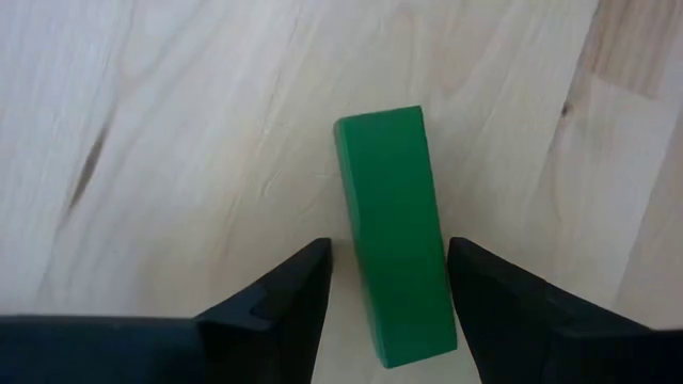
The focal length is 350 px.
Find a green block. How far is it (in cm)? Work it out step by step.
Pixel: (382, 153)
Edges: (376, 113), (417, 359)
Apparent size = √((417 - 376)² + (359 - 113)²) = 249 px
True size ≈ 7.1 cm
Depth = focal length × true size / apparent size = 350 × 7.1 / 249 = 10.0 cm
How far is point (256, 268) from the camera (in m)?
0.105
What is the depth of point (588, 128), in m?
0.120
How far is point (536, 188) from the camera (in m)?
0.119
